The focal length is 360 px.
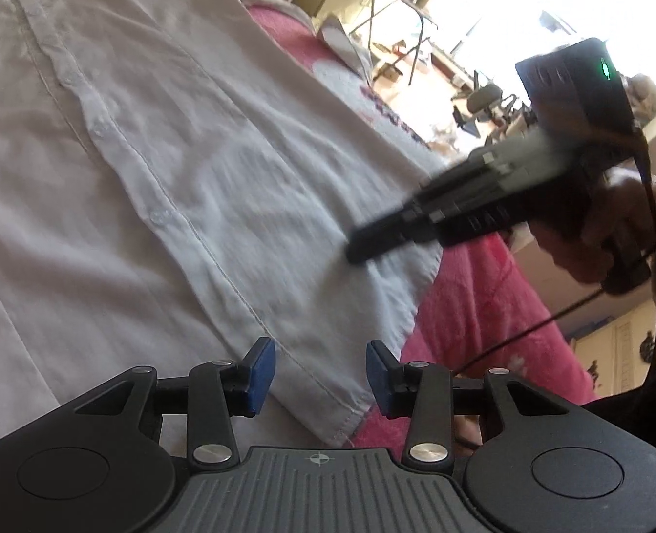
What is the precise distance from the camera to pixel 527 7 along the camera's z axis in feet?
5.695

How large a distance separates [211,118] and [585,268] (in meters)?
0.261

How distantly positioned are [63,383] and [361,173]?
24.1 cm

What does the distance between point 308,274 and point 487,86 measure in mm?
1826

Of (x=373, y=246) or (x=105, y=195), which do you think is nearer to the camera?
(x=105, y=195)

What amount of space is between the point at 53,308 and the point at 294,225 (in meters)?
0.139

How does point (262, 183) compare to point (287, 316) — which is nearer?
point (287, 316)

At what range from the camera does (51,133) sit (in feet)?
0.502

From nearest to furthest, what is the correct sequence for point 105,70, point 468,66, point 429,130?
point 105,70, point 429,130, point 468,66

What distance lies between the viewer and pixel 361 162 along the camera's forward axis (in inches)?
11.08

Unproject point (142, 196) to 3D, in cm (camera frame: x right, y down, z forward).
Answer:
(-9.3, -3.5, 16.5)

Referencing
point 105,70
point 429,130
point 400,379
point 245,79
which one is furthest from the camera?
point 429,130

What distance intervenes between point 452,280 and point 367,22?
2032mm

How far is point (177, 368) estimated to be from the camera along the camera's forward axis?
13.7 centimetres

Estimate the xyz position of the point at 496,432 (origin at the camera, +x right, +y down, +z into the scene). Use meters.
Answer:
(0.038, 0.038, 0.070)

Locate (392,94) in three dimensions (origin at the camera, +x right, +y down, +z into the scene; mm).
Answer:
(347, -921, 1776)

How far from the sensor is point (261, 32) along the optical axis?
11.95 inches

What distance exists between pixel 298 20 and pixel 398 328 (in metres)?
0.412

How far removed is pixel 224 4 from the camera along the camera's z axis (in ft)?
1.001

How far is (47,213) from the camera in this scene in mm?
134

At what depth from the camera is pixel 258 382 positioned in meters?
0.102

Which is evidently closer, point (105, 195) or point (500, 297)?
point (105, 195)

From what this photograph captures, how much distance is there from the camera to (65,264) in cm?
12.8
